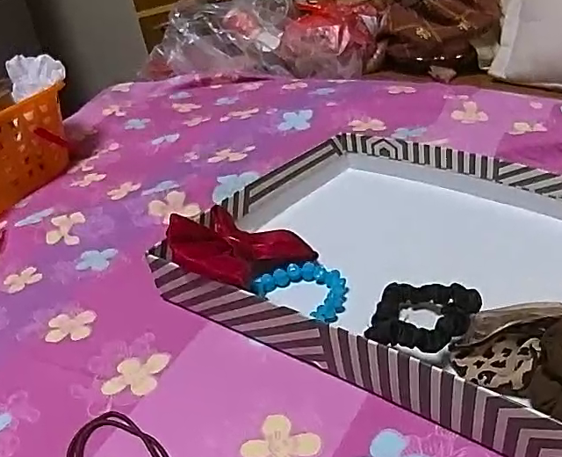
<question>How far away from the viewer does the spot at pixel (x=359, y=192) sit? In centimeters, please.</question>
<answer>About 45.1 centimeters from the camera.</answer>
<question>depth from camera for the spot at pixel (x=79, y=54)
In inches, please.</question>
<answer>About 67.5 inches.</answer>
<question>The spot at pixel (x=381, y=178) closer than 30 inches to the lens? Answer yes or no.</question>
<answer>yes</answer>
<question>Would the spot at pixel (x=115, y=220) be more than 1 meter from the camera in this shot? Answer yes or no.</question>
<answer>no</answer>
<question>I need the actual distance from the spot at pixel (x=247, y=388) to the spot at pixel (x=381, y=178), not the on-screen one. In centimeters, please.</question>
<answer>Approximately 25.4 centimeters.</answer>
